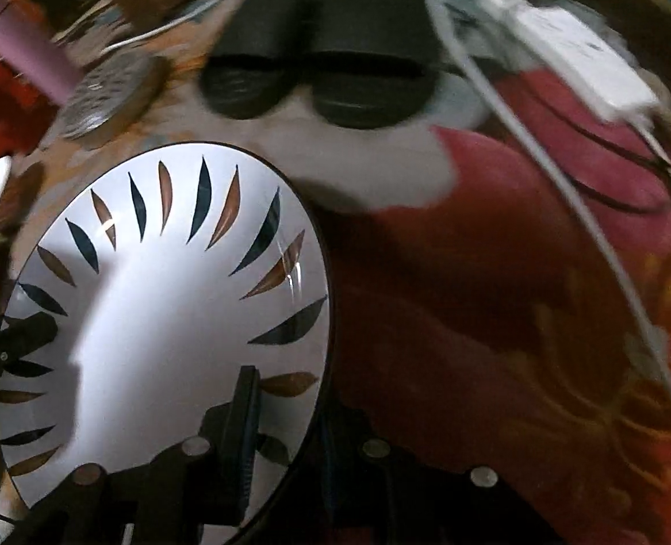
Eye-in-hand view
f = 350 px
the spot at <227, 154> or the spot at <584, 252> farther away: the spot at <584, 252>
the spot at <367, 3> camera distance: 22.4 centimetres
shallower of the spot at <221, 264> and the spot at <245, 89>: the spot at <221, 264>
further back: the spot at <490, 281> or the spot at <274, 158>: the spot at <274, 158>
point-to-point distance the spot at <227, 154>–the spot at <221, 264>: 4.9 centimetres
